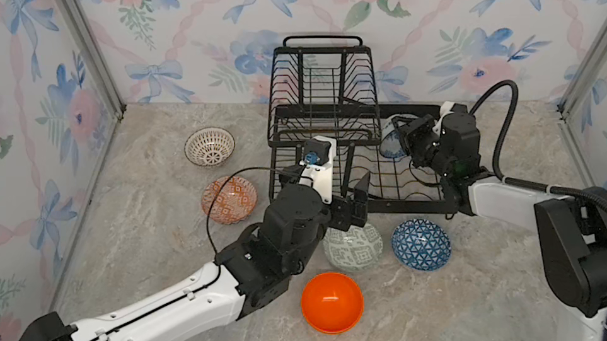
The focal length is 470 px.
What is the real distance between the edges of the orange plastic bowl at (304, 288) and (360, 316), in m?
0.112
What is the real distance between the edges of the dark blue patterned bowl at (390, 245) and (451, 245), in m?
0.120
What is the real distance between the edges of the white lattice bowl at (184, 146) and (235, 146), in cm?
11.7
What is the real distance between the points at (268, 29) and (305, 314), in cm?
63.5
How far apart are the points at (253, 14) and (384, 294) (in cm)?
66.2
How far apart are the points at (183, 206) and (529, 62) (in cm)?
89.2
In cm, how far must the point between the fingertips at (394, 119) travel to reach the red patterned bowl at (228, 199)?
39.8
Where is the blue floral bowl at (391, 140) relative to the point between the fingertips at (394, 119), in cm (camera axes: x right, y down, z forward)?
-0.7, 4.4, -1.0
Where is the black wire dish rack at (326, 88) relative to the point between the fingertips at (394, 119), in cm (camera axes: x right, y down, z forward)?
-14.2, -6.5, 0.2
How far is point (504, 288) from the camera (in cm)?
92.1
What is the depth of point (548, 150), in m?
1.139
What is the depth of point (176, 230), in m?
1.002
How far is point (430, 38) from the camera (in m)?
1.103
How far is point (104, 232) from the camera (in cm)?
100.2
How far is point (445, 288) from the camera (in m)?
0.922
